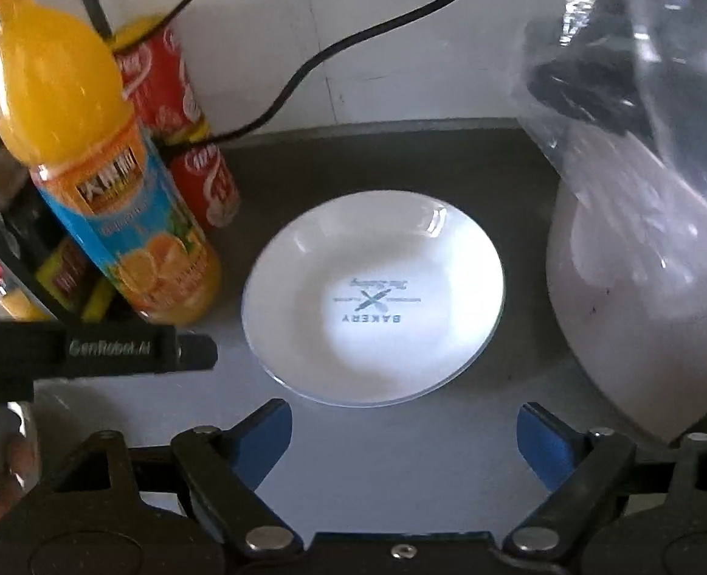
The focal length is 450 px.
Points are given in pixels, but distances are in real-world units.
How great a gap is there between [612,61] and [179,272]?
307mm

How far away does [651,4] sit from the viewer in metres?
0.09

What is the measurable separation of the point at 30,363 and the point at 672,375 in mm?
266

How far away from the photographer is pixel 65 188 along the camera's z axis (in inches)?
9.17

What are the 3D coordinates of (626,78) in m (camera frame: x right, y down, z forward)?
(0.084, -0.067, 0.112)

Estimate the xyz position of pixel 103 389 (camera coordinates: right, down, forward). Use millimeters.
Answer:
(-222, 87, 345)

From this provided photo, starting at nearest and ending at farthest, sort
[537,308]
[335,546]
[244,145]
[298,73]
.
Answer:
1. [335,546]
2. [298,73]
3. [537,308]
4. [244,145]

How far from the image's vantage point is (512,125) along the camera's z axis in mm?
370

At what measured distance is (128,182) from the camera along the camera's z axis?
10.20 inches

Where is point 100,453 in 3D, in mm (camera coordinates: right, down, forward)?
(-54, 33, 78)

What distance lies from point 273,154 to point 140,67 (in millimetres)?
161

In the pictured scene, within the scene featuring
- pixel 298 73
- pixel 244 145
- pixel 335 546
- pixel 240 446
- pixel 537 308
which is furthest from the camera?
pixel 244 145

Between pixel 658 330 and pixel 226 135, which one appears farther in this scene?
pixel 226 135

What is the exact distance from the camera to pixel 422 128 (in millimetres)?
386

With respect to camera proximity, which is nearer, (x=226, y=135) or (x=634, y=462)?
(x=634, y=462)

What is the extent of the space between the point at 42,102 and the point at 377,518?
312mm

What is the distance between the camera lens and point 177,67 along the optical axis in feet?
1.07

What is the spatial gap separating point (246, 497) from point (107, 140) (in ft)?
0.81

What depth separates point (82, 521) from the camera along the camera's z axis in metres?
0.05

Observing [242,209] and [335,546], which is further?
[242,209]

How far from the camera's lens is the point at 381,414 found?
0.946ft

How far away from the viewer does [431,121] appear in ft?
1.27

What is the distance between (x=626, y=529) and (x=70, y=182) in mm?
297
